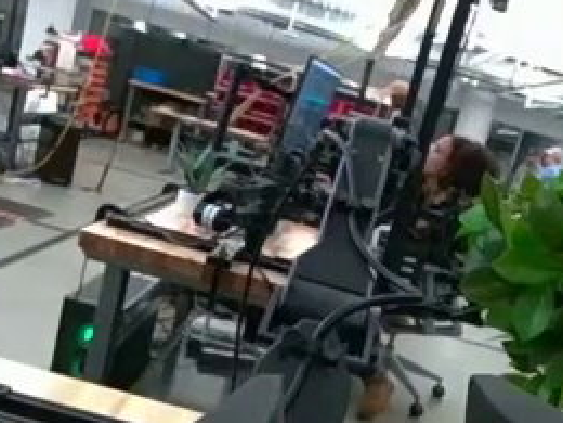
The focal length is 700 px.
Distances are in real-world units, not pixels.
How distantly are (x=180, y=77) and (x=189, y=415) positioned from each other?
511.2 cm

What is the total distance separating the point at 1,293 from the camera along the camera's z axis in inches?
141.97

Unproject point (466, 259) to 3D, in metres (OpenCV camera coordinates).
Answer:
(0.143, 0.037, 0.533)

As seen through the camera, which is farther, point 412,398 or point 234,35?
point 234,35

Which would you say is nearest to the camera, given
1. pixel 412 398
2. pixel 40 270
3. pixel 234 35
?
pixel 412 398

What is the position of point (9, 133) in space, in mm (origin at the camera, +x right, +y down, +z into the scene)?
(-2190, -615, 5907)

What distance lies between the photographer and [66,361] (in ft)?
7.34

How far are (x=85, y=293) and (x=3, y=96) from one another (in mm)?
4310

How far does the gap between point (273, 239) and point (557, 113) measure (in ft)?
12.38

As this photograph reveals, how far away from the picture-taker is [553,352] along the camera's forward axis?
18.22 inches

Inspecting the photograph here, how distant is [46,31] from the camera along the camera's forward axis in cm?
588.1

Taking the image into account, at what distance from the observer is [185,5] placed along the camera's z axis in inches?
225.17

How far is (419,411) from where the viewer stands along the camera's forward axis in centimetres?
340.8

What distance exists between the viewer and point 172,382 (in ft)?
9.20

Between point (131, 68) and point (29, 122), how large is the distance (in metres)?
0.96

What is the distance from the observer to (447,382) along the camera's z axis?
393.9 centimetres

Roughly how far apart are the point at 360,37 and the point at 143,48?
1720 mm

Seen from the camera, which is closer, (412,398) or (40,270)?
(412,398)

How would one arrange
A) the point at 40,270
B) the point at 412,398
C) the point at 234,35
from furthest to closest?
1. the point at 234,35
2. the point at 40,270
3. the point at 412,398

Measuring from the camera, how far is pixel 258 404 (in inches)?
3.59

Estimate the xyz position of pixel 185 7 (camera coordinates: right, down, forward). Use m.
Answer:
(-0.741, -1.577, 5.739)

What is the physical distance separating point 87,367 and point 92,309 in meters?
0.24
